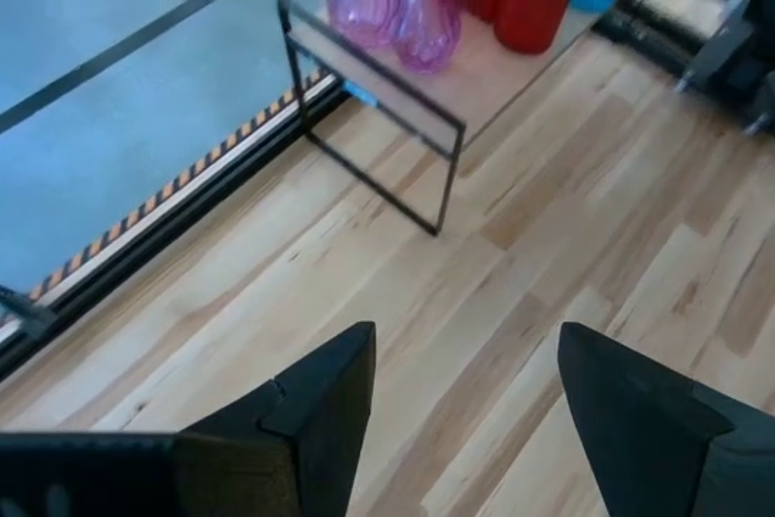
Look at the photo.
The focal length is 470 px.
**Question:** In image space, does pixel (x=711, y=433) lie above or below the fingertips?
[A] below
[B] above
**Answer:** A

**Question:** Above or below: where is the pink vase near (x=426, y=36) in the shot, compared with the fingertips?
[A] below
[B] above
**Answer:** B

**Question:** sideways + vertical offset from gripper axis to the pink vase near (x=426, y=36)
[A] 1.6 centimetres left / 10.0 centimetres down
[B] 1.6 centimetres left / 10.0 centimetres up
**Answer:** B

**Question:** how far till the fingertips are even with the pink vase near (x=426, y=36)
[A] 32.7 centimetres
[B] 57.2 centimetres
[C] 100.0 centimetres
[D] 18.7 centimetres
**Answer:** A

